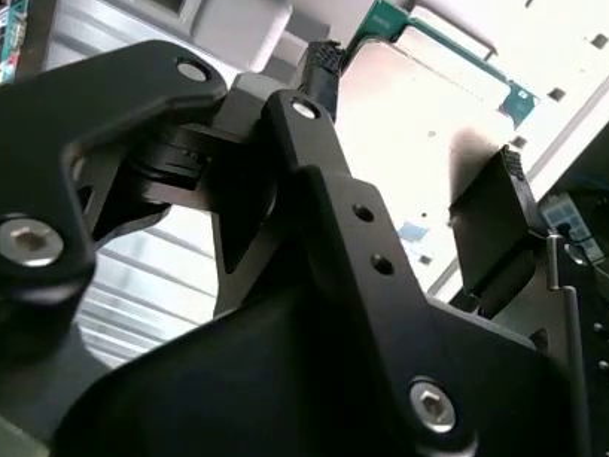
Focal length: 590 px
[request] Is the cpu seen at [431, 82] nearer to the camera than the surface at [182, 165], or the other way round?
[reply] The surface at [182, 165] is nearer the lens.
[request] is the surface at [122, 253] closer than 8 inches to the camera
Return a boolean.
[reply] False
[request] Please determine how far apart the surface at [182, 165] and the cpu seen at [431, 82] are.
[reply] They're about 2.5 inches apart.
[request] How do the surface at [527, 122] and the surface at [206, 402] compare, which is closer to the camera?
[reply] the surface at [206, 402]
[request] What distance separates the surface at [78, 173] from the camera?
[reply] 3.4 inches, roughly.
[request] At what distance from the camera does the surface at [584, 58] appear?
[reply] Maybe 13.7 inches.
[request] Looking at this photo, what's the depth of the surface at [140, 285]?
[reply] The camera is 19.8 inches from the surface at [140, 285].
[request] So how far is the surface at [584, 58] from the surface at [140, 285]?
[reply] Around 14.8 inches.
